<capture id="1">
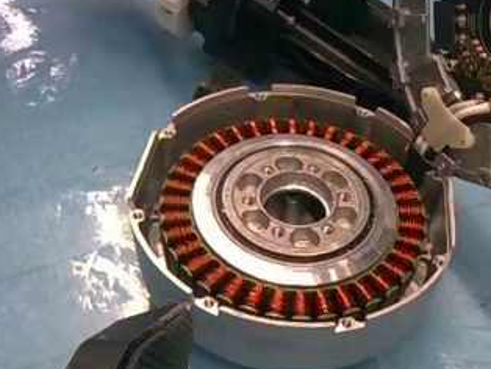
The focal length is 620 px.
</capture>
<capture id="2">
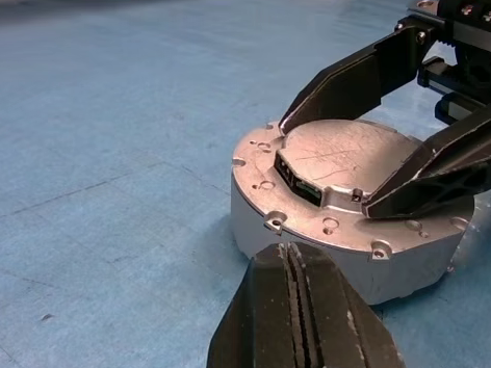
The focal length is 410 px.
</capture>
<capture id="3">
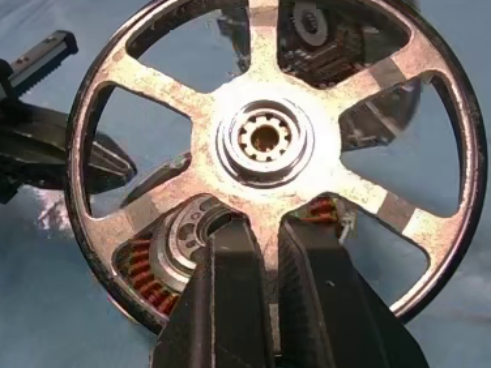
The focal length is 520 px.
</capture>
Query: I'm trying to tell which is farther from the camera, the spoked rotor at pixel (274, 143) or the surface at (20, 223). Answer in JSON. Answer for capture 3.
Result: {"value": "surface at (20, 223)"}
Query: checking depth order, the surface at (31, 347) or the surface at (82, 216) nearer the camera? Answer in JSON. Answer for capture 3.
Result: {"value": "surface at (82, 216)"}
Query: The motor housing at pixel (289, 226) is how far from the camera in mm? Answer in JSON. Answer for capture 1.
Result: {"value_mm": 169}
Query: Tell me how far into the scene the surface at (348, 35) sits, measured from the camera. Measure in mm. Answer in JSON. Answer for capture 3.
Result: {"value_mm": 126}
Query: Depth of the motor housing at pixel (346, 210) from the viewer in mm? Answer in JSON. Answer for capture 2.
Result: {"value_mm": 142}
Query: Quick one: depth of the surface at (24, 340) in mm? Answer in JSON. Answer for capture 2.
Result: {"value_mm": 130}
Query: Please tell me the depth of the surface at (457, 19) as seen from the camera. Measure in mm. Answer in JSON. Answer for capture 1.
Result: {"value_mm": 170}
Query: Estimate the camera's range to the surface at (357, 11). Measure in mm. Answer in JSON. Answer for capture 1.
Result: {"value_mm": 236}
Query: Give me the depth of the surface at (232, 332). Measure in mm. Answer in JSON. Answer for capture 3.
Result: {"value_mm": 66}
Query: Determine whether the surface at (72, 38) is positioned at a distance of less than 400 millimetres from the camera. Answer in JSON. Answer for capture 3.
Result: {"value": true}
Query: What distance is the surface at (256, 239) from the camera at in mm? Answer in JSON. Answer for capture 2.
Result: {"value_mm": 147}
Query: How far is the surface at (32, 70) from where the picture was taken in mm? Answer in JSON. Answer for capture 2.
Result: {"value_mm": 333}
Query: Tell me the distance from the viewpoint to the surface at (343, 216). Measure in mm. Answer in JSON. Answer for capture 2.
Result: {"value_mm": 141}
